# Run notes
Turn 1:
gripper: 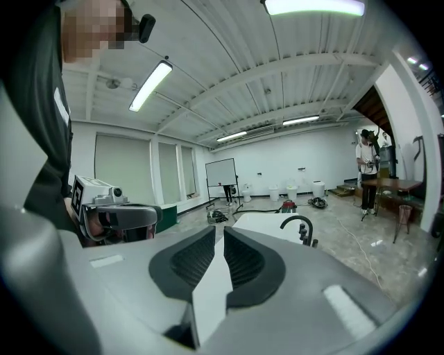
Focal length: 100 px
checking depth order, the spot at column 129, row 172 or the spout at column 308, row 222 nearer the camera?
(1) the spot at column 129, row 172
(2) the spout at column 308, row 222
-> 2
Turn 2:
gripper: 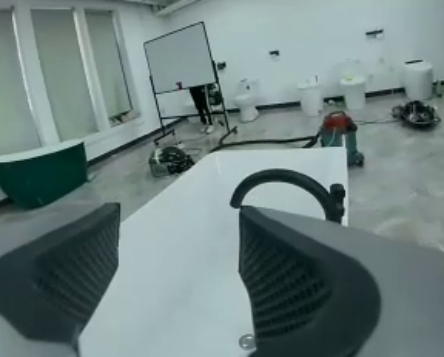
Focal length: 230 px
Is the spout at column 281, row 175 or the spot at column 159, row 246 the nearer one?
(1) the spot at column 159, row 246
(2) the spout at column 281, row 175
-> 2
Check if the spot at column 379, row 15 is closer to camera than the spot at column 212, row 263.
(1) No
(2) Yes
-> 1
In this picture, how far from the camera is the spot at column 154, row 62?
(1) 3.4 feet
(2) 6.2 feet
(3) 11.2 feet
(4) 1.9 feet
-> 3
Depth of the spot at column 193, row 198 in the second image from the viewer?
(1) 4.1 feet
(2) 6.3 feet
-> 1
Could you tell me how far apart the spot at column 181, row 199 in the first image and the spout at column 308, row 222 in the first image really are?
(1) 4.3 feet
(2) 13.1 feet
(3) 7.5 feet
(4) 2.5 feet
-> 2
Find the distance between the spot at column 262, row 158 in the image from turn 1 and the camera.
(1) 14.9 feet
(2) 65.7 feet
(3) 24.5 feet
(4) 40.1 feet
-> 1
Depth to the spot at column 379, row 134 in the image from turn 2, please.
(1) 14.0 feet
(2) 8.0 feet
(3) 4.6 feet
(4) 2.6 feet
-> 2
